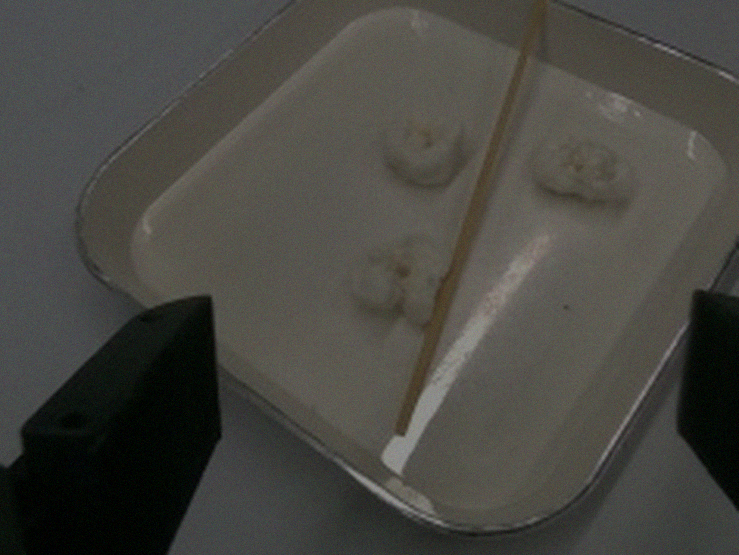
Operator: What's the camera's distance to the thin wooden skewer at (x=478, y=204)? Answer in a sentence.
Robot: The thin wooden skewer at (x=478, y=204) sits about 19.1 cm away.
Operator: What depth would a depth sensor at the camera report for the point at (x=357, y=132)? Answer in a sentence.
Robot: It's about 21.0 cm away.
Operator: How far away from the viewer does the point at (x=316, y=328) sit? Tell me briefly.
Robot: Roughly 17.6 cm from the viewpoint.
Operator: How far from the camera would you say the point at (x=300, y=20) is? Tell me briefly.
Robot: About 22.1 cm from the camera.
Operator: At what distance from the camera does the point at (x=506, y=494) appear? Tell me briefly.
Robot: 15.0 cm from the camera.
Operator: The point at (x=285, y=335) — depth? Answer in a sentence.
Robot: The camera is 17.6 cm from the point at (x=285, y=335).
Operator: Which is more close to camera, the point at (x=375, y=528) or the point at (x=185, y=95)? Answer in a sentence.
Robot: The point at (x=375, y=528) is the nearer one.
